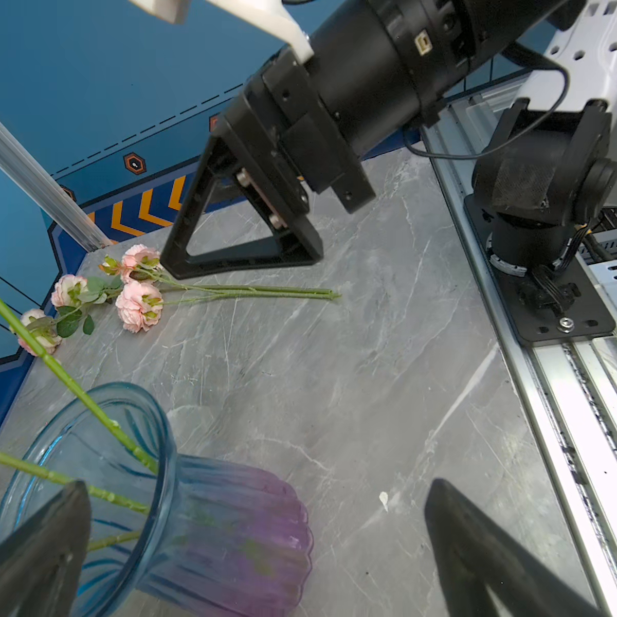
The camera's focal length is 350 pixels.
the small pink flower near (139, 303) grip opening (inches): 2.7
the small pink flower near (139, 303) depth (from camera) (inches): 20.6
